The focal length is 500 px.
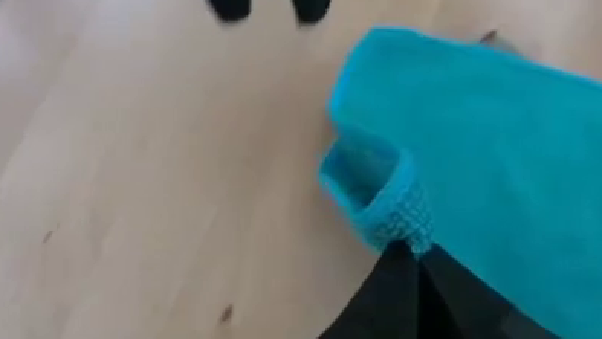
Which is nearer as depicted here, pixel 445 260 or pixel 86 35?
pixel 445 260

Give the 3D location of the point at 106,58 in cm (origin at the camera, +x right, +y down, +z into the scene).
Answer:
(-7.2, -4.2, 20.2)

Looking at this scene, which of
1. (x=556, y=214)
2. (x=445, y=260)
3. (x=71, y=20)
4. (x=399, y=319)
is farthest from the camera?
(x=71, y=20)

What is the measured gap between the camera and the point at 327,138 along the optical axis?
17.5cm

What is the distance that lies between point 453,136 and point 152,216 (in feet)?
0.343

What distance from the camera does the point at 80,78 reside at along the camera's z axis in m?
0.199

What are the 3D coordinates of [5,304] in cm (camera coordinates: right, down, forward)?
(-9.0, 4.2, 16.5)

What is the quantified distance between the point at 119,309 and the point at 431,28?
0.148 meters

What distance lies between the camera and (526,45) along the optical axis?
183 millimetres

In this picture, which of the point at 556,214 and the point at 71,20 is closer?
the point at 556,214

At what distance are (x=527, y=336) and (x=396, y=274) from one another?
0.091 feet

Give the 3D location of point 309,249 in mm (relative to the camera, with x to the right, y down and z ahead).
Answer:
(3, 26, 159)

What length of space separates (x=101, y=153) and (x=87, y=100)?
0.079 feet

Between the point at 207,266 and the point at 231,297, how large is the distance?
0.043ft

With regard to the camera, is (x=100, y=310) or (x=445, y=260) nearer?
(x=445, y=260)

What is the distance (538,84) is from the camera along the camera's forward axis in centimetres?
17.1

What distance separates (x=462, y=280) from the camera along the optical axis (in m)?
0.080

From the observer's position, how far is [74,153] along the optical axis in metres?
0.185

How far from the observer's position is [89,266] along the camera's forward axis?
0.547 ft

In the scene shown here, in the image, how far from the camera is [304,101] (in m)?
0.183

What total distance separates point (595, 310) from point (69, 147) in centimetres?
18.3

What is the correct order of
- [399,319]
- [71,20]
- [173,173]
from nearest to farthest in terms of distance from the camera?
1. [399,319]
2. [173,173]
3. [71,20]

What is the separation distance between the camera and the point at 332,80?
0.609 feet
